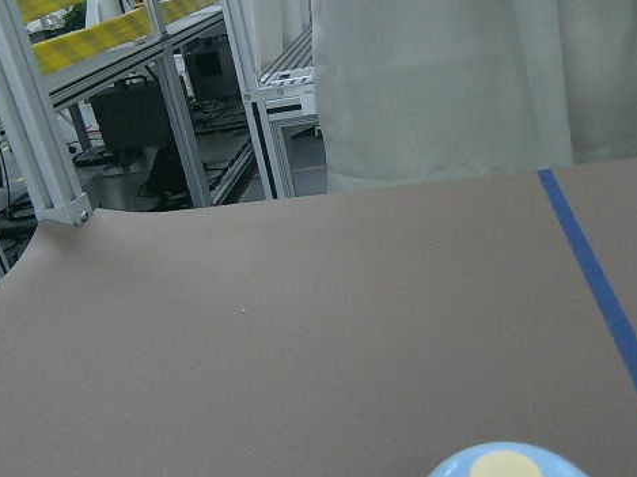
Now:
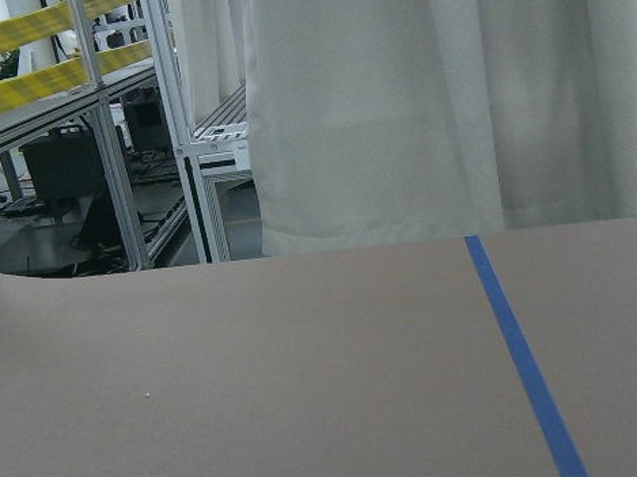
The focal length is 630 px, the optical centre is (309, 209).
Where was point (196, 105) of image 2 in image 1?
[261, 51]
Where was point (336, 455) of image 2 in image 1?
[419, 361]
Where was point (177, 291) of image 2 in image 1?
[260, 223]
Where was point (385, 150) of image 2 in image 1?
[451, 92]
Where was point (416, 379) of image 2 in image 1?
[493, 298]
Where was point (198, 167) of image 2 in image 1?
[266, 112]
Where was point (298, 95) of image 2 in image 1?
[364, 38]
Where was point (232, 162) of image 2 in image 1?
[299, 107]
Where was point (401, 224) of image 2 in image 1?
[467, 167]
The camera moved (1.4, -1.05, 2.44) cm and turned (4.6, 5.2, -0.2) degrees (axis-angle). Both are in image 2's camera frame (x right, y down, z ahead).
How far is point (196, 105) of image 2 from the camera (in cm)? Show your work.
Same point in image 1: (261, 51)
Lens distortion: small
Corrected for the turn = (261, 51) rotated by (-4.6, -5.2, 0.2) degrees = (205, 102)
Parallax in x = 205 - 196 = 9 px, too small to triangulate
Depth by eye: about 127.6 cm
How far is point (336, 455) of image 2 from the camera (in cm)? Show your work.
Same point in image 1: (419, 361)
Lens distortion: small
Corrected for the turn = (419, 361) rotated by (-4.6, -5.2, 0.2) degrees = (362, 414)
Parallax in y = 414 - 455 = -41 px
Pixels from centre = 414 - 209 = 205 px
Depth = (focal length * move down - pixels from centre * move ahead) / parallax = (630 * (-1.05) - 205 * 2.44) / (-41) = (-661.5 - 500.2) / (-41) = -1161.7 / (-41) = 28.3 cm
